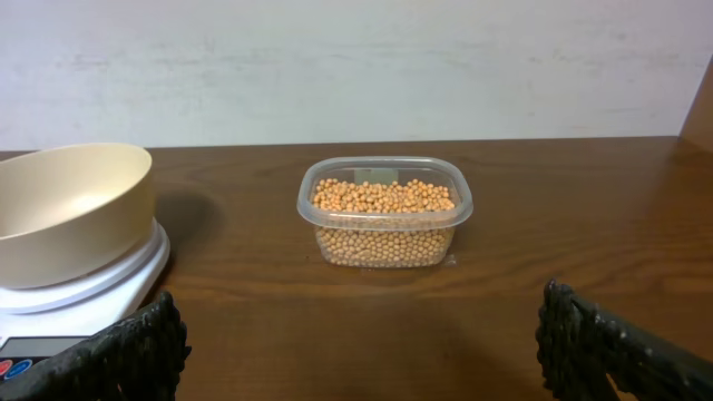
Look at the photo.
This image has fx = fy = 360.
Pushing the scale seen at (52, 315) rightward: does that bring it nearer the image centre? yes
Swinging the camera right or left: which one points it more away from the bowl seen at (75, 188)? right
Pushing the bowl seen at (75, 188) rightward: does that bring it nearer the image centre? yes
